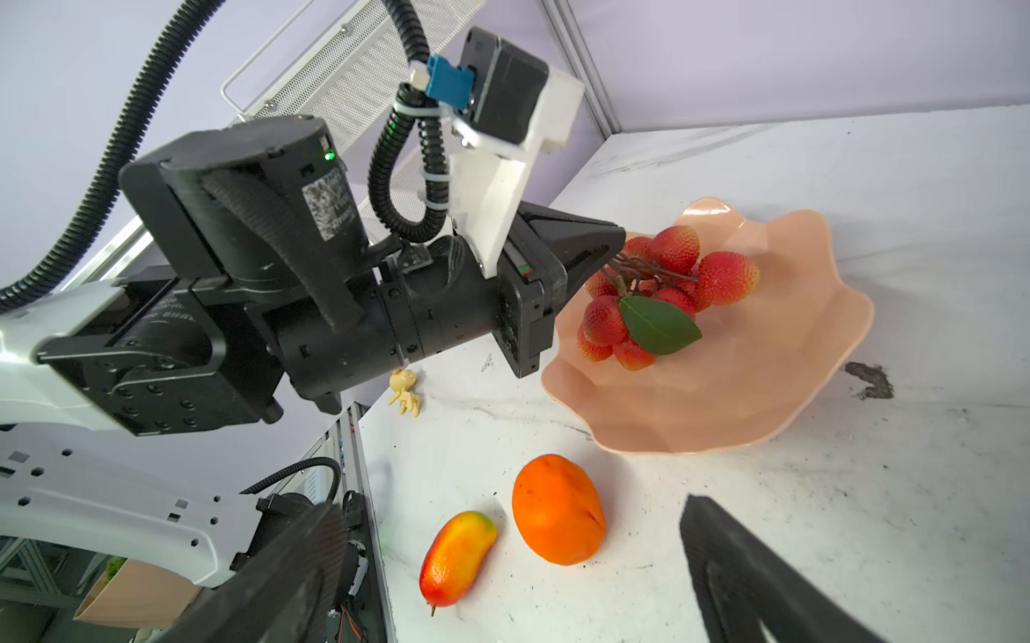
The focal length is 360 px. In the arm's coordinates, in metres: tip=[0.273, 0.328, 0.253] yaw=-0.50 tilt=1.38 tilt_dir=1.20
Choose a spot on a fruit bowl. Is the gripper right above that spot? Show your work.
Fruit bowl: at (720, 394)
Spot straight below the gripper: below the picture
Offset right in the picture ≈ 0.064 m
Offset up in the picture ≈ 0.143 m
Picture right, in the arm's axes = (cos(yaw), sin(yaw)) = (cos(-0.50), sin(-0.50)) = (0.878, -0.479)
Picture up, in the arm's axes = (-sin(yaw), cos(yaw)) = (0.479, 0.878)
Move = offset right × picture right + offset up × picture up = 0.064 × (0.878, -0.479) + 0.143 × (0.479, 0.878) = (0.125, 0.095) m
New position = tip + move = (0.273, 0.328) + (0.125, 0.095) = (0.398, 0.423) m
Distance to move = √(0.125² + 0.095²) = 0.157 m
Lined up (within 0.02 m)? 0.157 ≥ 0.02, so no
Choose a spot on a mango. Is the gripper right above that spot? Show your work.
Mango: at (463, 543)
Spot straight below the gripper: below the picture
Offset right in the picture ≈ -0.186 m
Offset up in the picture ≈ 0.086 m
Picture right, in the arm's axes = (cos(yaw), sin(yaw)) = (cos(-0.50), sin(-0.50)) = (0.878, -0.479)
Picture up, in the arm's axes = (-sin(yaw), cos(yaw)) = (0.479, 0.878)
Move = offset right × picture right + offset up × picture up = -0.186 × (0.878, -0.479) + 0.086 × (0.479, 0.878) = (-0.122, 0.165) m
New position = tip + move = (0.273, 0.328) + (-0.122, 0.165) = (0.151, 0.493) m
Distance to move = √((-0.122)² + 0.165²) = 0.205 m
Lined up (within 0.02 m)? 0.205 ≥ 0.02, so no
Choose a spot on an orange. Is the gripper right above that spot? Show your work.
Orange: at (556, 501)
Spot straight below the gripper: below the picture
Offset right in the picture ≈ -0.072 m
Offset up in the picture ≈ 0.082 m
Picture right, in the arm's axes = (cos(yaw), sin(yaw)) = (cos(-0.50), sin(-0.50)) = (0.878, -0.479)
Picture up, in the arm's axes = (-sin(yaw), cos(yaw)) = (0.479, 0.878)
Move = offset right × picture right + offset up × picture up = -0.072 × (0.878, -0.479) + 0.082 × (0.479, 0.878) = (-0.024, 0.106) m
New position = tip + move = (0.273, 0.328) + (-0.024, 0.106) = (0.249, 0.434) m
Distance to move = √((-0.024)² + 0.106²) = 0.109 m
Lined up (within 0.02 m)? 0.109 ≥ 0.02, so no
